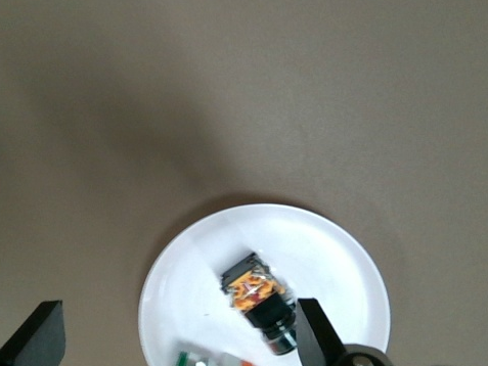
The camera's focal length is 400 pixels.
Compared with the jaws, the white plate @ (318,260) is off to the right.
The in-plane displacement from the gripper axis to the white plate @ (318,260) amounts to 9.6 centimetres to the right and 2.9 centimetres down.
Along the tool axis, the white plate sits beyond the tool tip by 12.9 centimetres.
